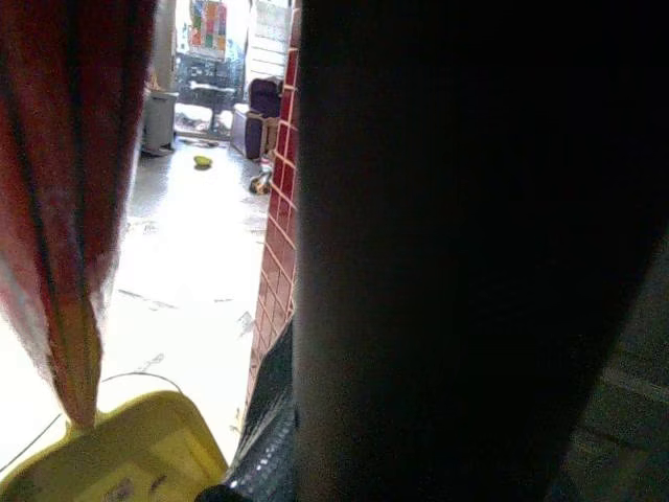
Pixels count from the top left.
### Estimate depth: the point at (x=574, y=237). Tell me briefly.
About 6.3 centimeters.

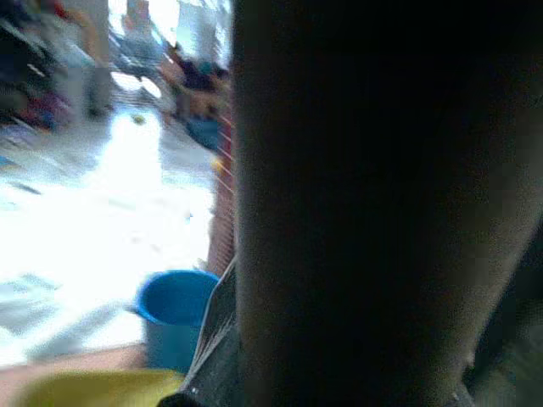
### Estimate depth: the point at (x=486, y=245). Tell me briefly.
About 6.5 centimeters.

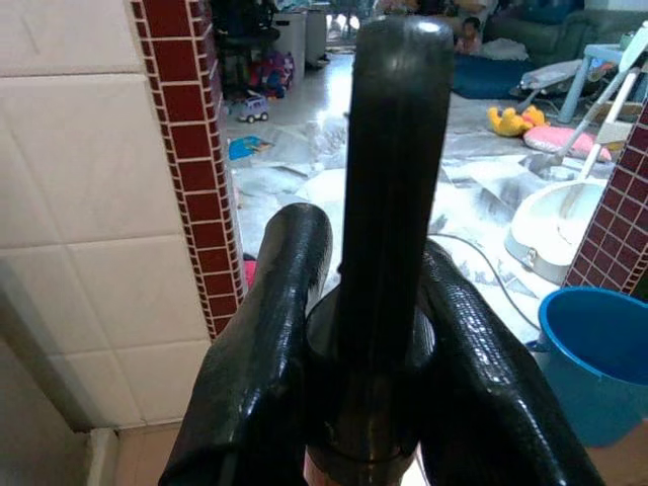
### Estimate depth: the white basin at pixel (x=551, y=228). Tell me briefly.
About 139.8 centimeters.

